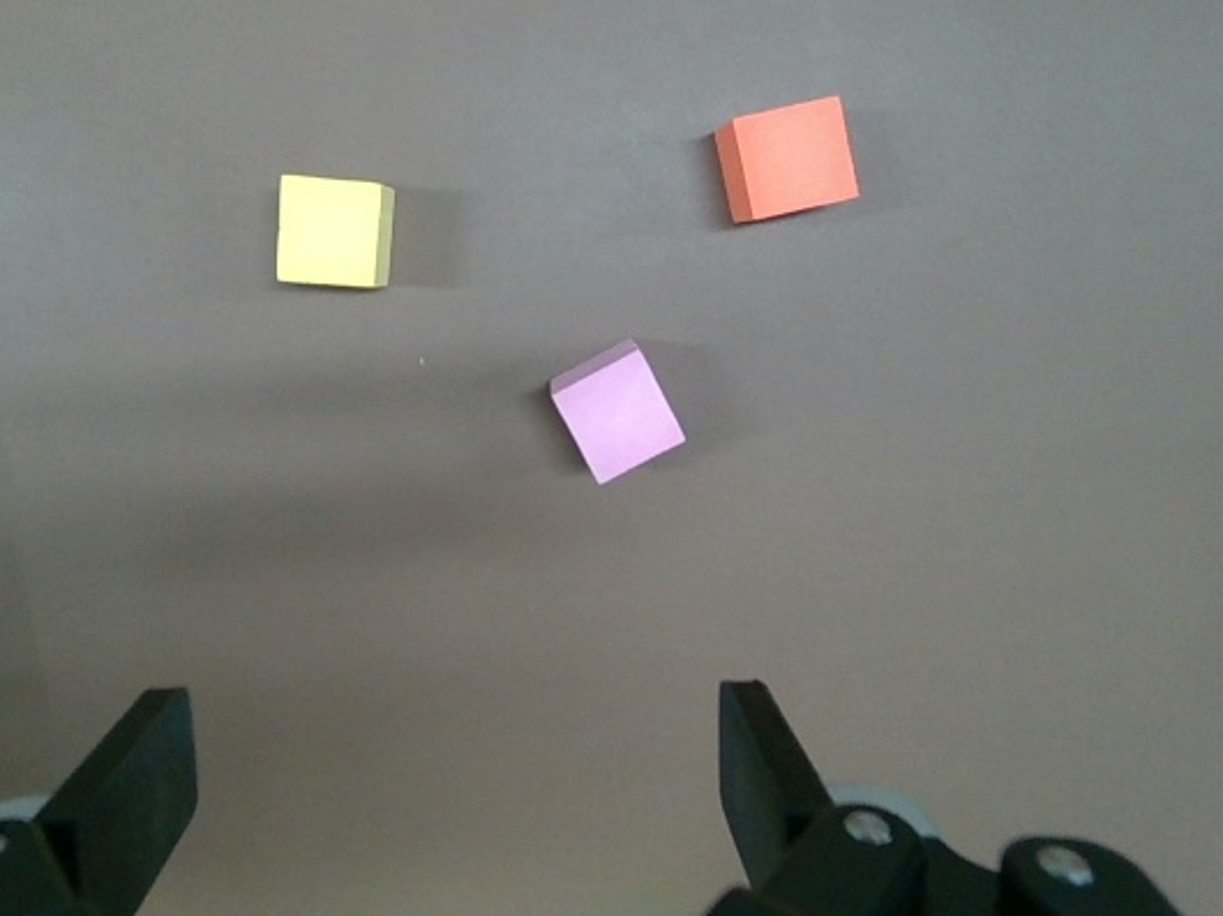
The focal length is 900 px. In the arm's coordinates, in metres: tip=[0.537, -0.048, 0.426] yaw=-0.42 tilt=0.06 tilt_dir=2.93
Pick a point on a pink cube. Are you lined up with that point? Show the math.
Pink cube: at (617, 414)
Spot straight below the gripper: (534, 372)
Error right in the picture ~ 0.051 m
Error up in the picture ~ -0.018 m
Picture right, in the arm's axes = (cos(yaw), sin(yaw)) = (cos(-0.42), sin(-0.42)) = (0.913, -0.408)
Picture up, in the arm's axes = (-sin(yaw), cos(yaw)) = (0.408, 0.913)
Move = error right * picture right + error up * picture up = 0.051 * (0.913, -0.408) + (-0.018) * (0.408, 0.913) = (0.039, -0.037) m
Target = tip + move = (0.537, -0.048) + (0.039, -0.037) = (0.576, -0.085) m
Distance to move = sqrt(0.039**2 + (-0.037)**2) = 0.054 m
Lined up (within 0.02 m)? 0.054 >= 0.02, so no
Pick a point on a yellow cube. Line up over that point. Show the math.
Yellow cube: at (335, 234)
Spot straight below the gripper: (534, 372)
Error right in the picture ~ -0.113 m
Error up in the picture ~ 0.091 m
Picture right, in the arm's axes = (cos(yaw), sin(yaw)) = (cos(-0.42), sin(-0.42)) = (0.913, -0.408)
Picture up, in the arm's axes = (-sin(yaw), cos(yaw)) = (0.408, 0.913)
Move = error right * picture right + error up * picture up = -0.113 * (0.913, -0.408) + 0.091 * (0.408, 0.913) = (-0.066, 0.129) m
Target = tip + move = (0.537, -0.048) + (-0.066, 0.129) = (0.471, 0.081) m
Distance to move = sqrt((-0.066)**2 + 0.129**2) = 0.145 m
Lined up to begin with (within 0.02 m)? 0.145 >= 0.02, so no
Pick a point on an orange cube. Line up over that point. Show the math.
Orange cube: at (785, 155)
Spot straight below the gripper: (534, 372)
Error right in the picture ~ 0.146 m
Error up in the picture ~ 0.131 m
Picture right, in the arm's axes = (cos(yaw), sin(yaw)) = (cos(-0.42), sin(-0.42)) = (0.913, -0.408)
Picture up, in the arm's axes = (-sin(yaw), cos(yaw)) = (0.408, 0.913)
Move = error right * picture right + error up * picture up = 0.146 * (0.913, -0.408) + 0.131 * (0.408, 0.913) = (0.187, 0.060) m
Target = tip + move = (0.537, -0.048) + (0.187, 0.060) = (0.724, 0.012) m
Distance to move = sqrt(0.187**2 + 0.060**2) = 0.196 m
Lined up to begin with (within 0.02 m)? 0.196 >= 0.02, so no
